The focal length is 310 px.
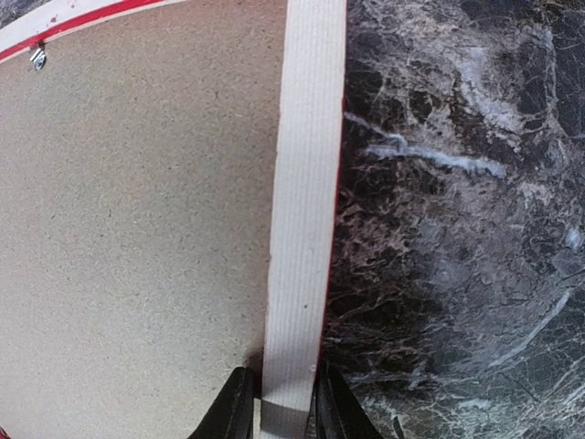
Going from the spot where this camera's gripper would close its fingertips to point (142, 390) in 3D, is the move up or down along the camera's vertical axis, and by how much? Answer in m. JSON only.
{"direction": "down", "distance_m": 0.025}

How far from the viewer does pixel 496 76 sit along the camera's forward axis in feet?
0.258

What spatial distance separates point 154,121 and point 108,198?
0.035m

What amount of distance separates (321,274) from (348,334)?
0.025 metres

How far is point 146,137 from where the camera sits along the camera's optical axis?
0.104 m

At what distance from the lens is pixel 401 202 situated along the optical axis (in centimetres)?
9.0

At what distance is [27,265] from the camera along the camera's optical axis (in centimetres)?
12.0

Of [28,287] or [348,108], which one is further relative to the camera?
[28,287]

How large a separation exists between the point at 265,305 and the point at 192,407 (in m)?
0.061

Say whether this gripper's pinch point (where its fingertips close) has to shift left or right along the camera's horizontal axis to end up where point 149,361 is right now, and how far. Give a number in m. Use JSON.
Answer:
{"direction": "left", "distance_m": 0.057}

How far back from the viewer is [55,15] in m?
0.101

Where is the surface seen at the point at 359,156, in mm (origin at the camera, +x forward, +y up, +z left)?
(91, 19, -23)

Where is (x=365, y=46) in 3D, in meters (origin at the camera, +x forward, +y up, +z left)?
(0.086, 0.055, -0.026)

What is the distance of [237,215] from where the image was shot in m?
0.102

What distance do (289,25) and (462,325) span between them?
0.115 meters

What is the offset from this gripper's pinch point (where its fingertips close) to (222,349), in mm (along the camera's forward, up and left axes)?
(14, 4, 23)

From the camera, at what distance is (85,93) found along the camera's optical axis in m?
0.106

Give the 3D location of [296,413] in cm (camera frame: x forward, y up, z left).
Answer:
(9.2, -6.5, -0.4)

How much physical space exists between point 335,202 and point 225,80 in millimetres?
55

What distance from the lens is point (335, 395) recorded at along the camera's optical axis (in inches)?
2.84

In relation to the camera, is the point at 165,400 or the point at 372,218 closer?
the point at 372,218

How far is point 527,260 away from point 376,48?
86 mm

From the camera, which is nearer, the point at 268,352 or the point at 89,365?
the point at 268,352

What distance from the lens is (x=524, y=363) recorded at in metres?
0.087

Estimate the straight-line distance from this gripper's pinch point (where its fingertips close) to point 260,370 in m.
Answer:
0.015
